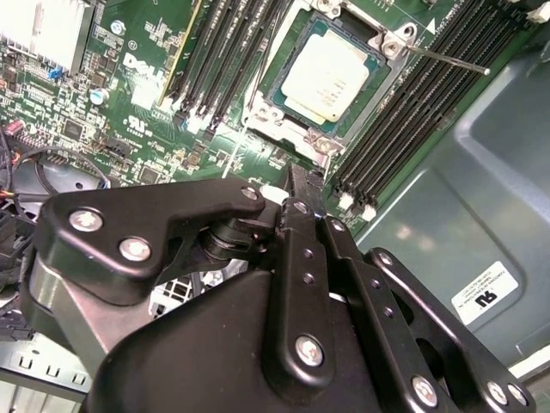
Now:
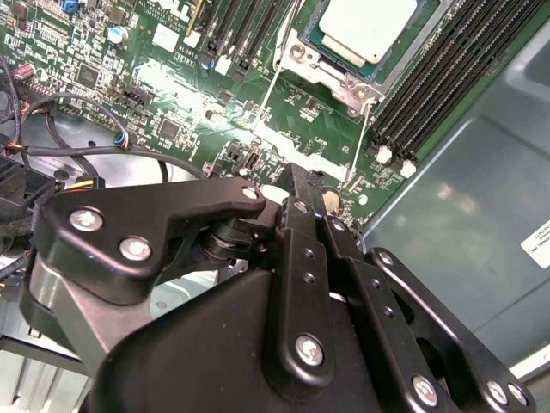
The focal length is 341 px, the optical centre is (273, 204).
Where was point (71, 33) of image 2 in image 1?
[57, 94]
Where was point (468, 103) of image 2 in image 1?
[423, 154]
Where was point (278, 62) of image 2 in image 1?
[246, 119]
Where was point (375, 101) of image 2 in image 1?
[337, 153]
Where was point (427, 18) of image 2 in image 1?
[380, 82]
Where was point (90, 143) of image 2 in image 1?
[77, 184]
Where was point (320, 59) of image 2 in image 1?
[285, 117]
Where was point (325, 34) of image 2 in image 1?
[287, 97]
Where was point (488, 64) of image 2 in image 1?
[438, 121]
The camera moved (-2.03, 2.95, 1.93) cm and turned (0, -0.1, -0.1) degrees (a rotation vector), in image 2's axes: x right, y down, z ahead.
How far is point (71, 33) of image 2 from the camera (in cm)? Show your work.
Same point in image 1: (57, 94)
Lens distortion: small
With the camera's turn undone = (57, 94) rotated by (0, 0.1, 0.1) degrees = (58, 94)
Disparity in y = 94 − 33 = 61 px
Pixels from centre = 94 − 204 = -110 px
Depth = (focal length × move down − pixels from centre × move ahead) / disparity = (341 × 2.95 − (-110) × 1.93) / 61 = (1005.95 − (-212.3)) / 61 = 1218.25 / 61 = 20.0 cm
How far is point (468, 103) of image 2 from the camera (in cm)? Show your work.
Same point in image 1: (423, 154)
Lens distortion: small
With the camera's turn undone = (423, 154) rotated by (0, 0.1, 0.1) degrees = (424, 154)
Disparity in y = 154 − 103 = 51 px
Pixels from centre = 154 − 204 = -50 px
Depth = (focal length × move down − pixels from centre × move ahead) / disparity = (341 × 2.95 − (-50) × 1.93) / 51 = (1005.95 − (-96.5)) / 51 = 1102.45 / 51 = 21.6 cm
